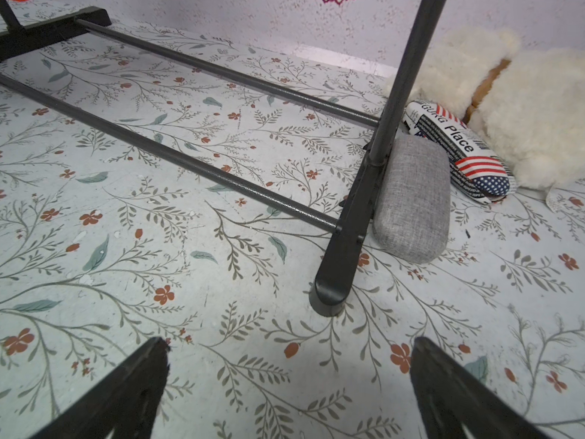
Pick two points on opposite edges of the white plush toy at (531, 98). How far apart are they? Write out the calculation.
Physical span: about 13.9 cm
Opposite edges: (514, 173), (543, 51)
Span in the image = sqrt((543 - 514)^2 + (173 - 51)^2) = 125 px
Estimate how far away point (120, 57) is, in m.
0.42
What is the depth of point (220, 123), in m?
0.34
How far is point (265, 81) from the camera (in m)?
0.39
